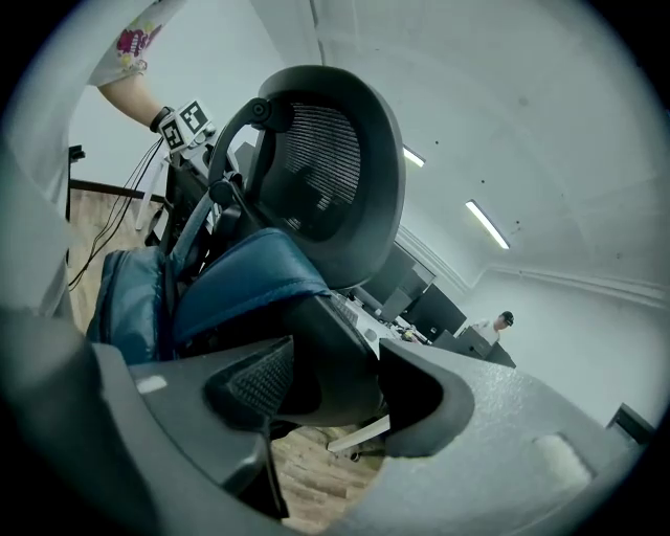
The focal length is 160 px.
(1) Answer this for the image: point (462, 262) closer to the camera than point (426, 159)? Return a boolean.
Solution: false
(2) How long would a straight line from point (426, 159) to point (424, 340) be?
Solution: about 3.09 metres
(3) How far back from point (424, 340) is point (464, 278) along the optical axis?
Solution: about 1.90 metres
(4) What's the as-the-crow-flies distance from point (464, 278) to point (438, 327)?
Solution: about 2.81 metres
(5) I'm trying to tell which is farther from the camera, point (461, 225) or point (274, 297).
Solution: point (461, 225)
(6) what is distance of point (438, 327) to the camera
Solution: about 1.19 metres
